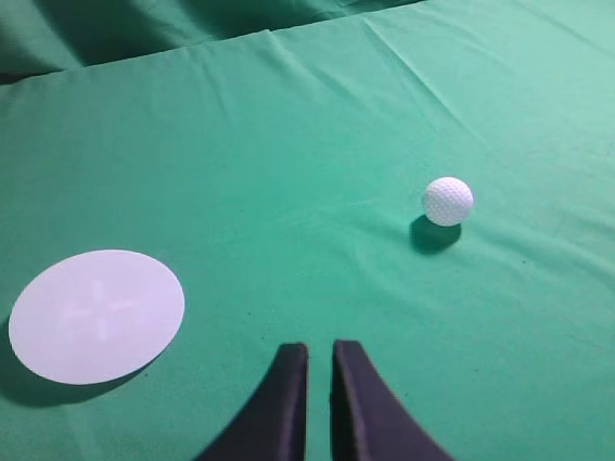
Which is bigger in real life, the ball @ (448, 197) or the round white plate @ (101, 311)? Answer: the round white plate
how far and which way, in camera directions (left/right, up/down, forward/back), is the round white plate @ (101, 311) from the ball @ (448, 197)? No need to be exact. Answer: 26cm left; 9cm down; 3cm back
